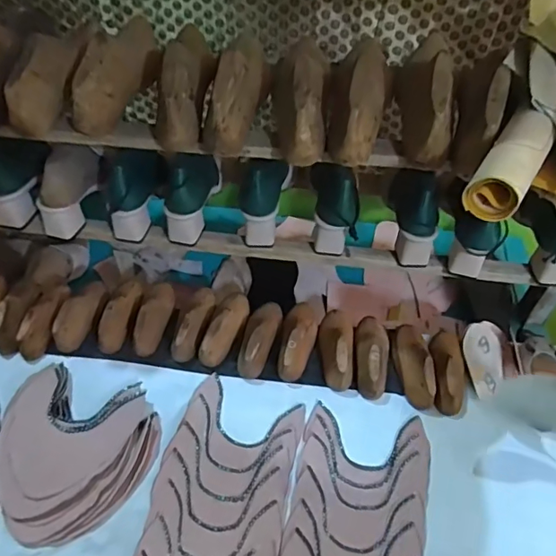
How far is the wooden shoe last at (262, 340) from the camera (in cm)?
77.1
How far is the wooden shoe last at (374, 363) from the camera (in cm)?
75.3
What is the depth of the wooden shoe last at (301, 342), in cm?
77.4
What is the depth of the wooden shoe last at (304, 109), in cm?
63.0
